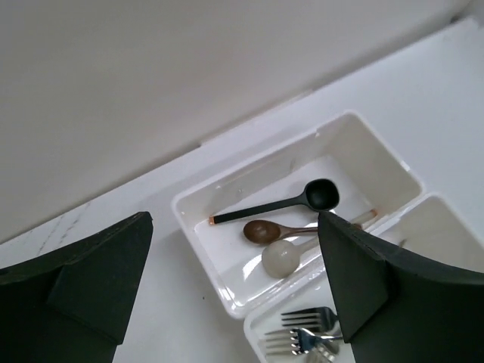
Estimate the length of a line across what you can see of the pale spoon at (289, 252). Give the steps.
Physical span ≈ 4.0 cm
Opposite edges: (277, 240), (300, 263)
Span in the image = √((300 - 277)² + (263 - 240)²) = 33 px
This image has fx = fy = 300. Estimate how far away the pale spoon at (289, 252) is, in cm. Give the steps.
Depth = focal length · physical span / span in the image = 300 · 4.0 / 33 = 36.4 cm
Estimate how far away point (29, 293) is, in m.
0.065
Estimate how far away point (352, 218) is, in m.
0.414
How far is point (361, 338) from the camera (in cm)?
9.4
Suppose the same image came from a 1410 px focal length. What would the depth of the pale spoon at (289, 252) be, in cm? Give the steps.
Depth = focal length · physical span / span in the image = 1410 · 4.0 / 33 = 170.9 cm
